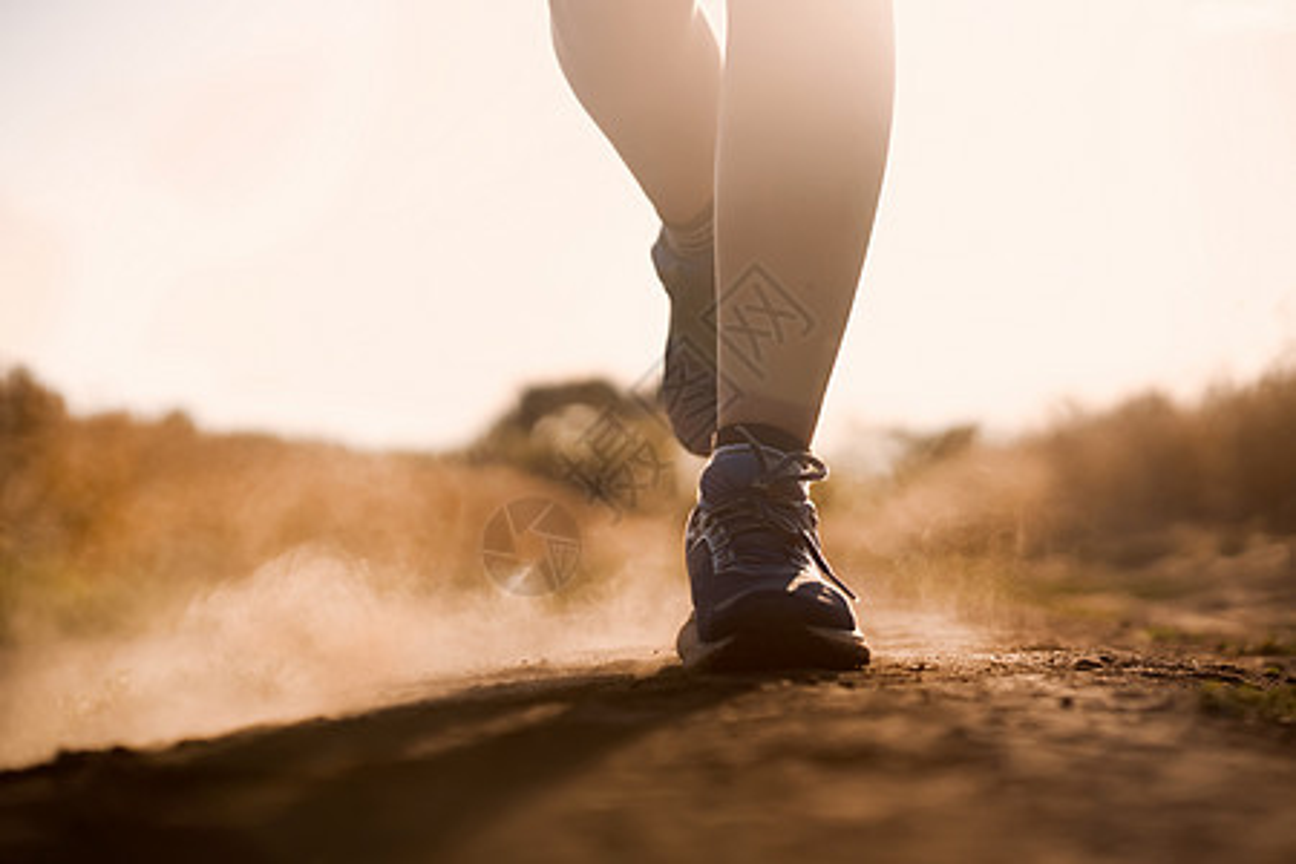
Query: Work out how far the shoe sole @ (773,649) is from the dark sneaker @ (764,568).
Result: ~5.4 cm
